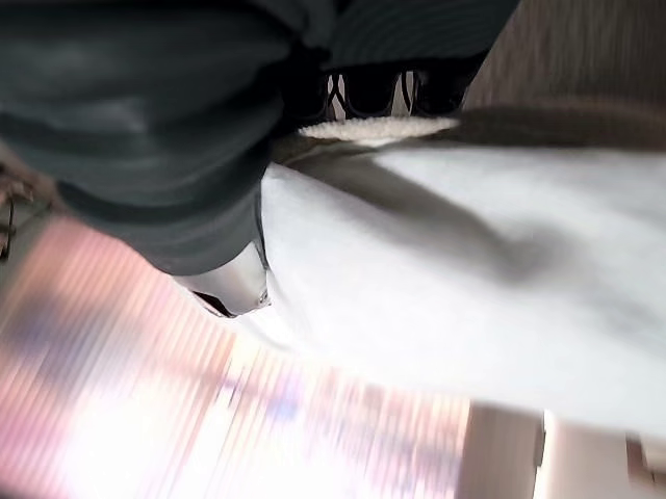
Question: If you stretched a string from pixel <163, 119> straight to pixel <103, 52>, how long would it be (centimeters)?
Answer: 2.3 centimeters

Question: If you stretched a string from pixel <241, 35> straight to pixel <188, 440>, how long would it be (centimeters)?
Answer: 151.0 centimeters

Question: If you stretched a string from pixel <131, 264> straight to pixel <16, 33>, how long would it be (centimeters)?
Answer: 166.4 centimeters

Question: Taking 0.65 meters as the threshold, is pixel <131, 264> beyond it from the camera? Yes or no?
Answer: yes

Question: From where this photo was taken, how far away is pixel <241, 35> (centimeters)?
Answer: 11.0 centimeters

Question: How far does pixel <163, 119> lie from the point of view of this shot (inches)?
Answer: 4.2 inches

